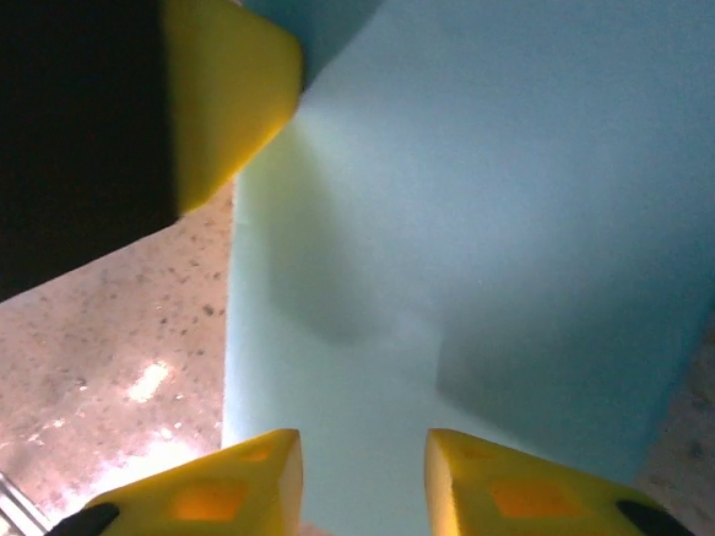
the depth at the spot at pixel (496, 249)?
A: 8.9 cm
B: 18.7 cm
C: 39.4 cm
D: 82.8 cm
A
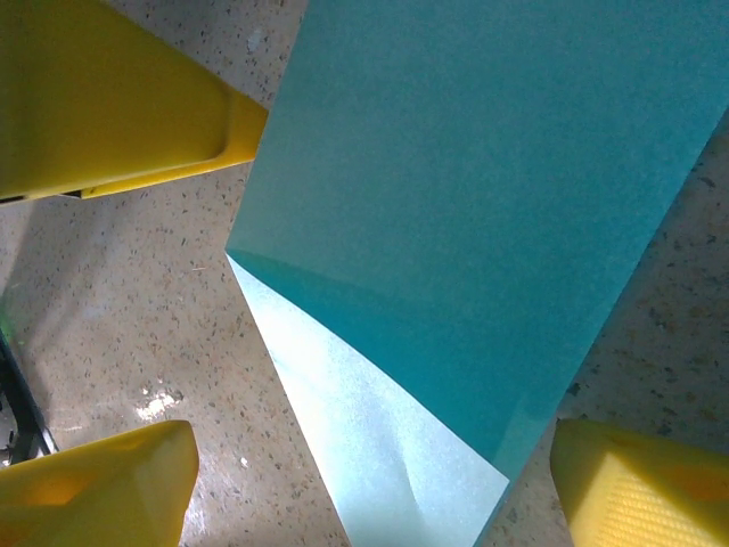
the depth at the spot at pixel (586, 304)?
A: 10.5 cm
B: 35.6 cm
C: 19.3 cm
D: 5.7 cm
A
